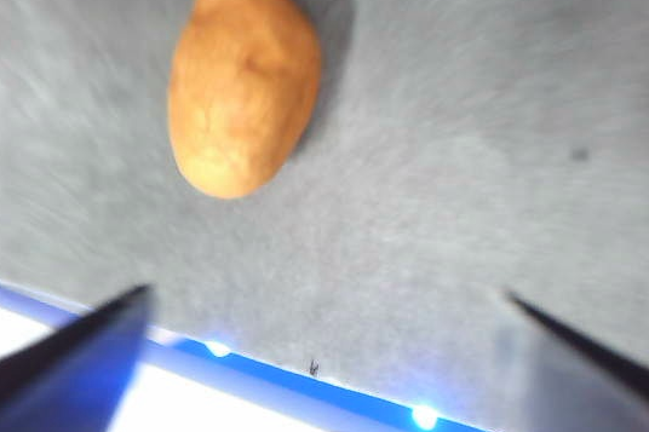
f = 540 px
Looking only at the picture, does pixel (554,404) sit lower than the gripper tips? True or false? True.
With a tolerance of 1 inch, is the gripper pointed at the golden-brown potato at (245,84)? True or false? false
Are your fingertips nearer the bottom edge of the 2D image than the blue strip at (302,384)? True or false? False.
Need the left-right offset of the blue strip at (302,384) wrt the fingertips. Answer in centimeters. Looks like 1.5 centimeters left.
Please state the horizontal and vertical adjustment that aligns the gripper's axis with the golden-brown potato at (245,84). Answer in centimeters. Shift 3.3 centimeters left and 3.5 centimeters up.
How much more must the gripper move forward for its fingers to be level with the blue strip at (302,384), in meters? Something like 0.117 meters.
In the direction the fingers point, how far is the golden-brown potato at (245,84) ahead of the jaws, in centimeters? Close to 9.8 centimeters.
